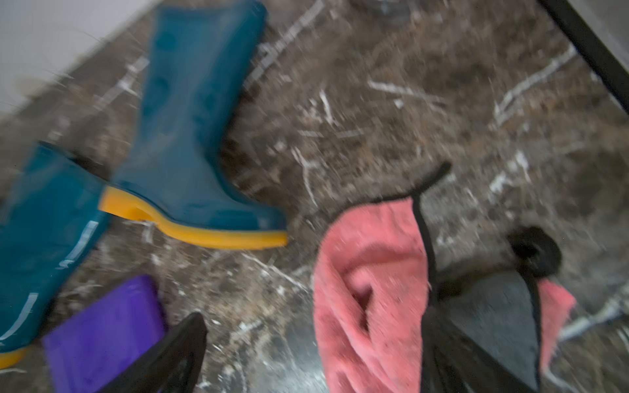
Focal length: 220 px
From this vantage point, how far off is the point at (231, 156)? In mm, please. Answer in a sentence.
Answer:
The depth is 289 millimeters.
From where this photo was taken, how far away is the point at (431, 250)? In mm, please. Tell me briefly.
Answer:
About 221 millimeters from the camera.
what is distance of the point at (416, 227) to the camera
In mm, please. Answer in a sentence.
Answer:
It's 223 millimeters away.
